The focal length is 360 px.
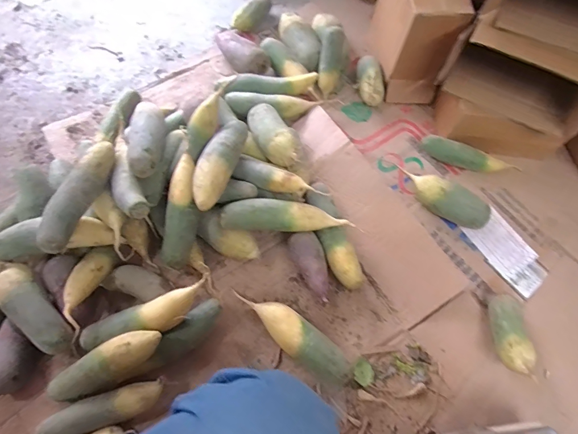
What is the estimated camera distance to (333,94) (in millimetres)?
928

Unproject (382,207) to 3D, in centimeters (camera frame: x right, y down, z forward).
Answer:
(20.0, -2.0, 77.1)

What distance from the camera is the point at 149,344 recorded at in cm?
54.9

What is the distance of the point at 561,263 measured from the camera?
79.5cm

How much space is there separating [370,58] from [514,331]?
0.707 metres

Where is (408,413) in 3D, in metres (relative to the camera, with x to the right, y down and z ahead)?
(0.212, 0.348, 0.637)

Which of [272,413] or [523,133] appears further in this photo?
[523,133]

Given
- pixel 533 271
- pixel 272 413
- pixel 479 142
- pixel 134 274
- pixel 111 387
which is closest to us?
pixel 272 413

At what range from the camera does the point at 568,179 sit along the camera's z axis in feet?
2.837

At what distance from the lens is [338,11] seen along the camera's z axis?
1.093 meters

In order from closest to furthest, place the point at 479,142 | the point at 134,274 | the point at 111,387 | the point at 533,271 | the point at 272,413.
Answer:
the point at 272,413 → the point at 111,387 → the point at 134,274 → the point at 533,271 → the point at 479,142

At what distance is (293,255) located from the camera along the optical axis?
0.695m

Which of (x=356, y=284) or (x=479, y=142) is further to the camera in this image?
(x=479, y=142)

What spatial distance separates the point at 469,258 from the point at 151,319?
641mm

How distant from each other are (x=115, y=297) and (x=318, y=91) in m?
0.662

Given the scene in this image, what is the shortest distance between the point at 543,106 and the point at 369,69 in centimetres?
39.6

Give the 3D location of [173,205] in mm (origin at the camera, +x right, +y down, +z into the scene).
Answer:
(-206, -20, 635)

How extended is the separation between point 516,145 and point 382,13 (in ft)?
1.526

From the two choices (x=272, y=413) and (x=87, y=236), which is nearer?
(x=272, y=413)

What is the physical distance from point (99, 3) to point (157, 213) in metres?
0.705

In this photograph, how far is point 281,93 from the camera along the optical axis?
0.855 meters

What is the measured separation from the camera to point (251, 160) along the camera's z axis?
0.707m

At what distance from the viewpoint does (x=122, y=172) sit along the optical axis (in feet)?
2.110
